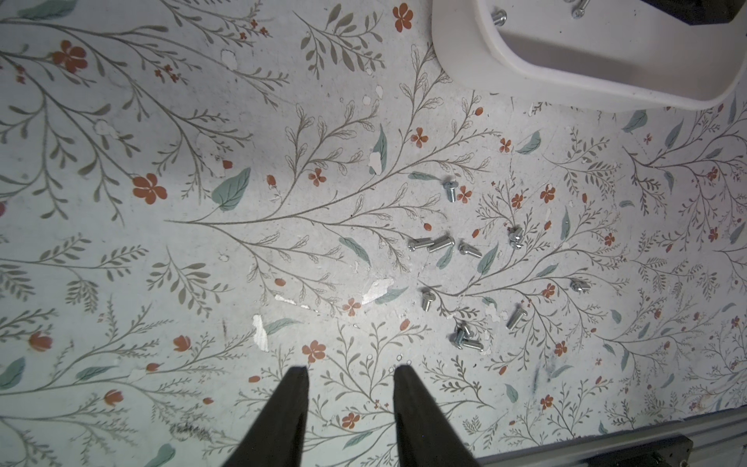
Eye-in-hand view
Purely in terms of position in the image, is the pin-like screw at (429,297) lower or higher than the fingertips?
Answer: higher
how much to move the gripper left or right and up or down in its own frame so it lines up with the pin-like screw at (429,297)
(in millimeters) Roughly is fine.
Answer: right: 63 millimeters / down: 60 millimeters
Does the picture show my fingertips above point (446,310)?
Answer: no
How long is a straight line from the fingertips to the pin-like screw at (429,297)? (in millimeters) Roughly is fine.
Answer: 143 millimeters
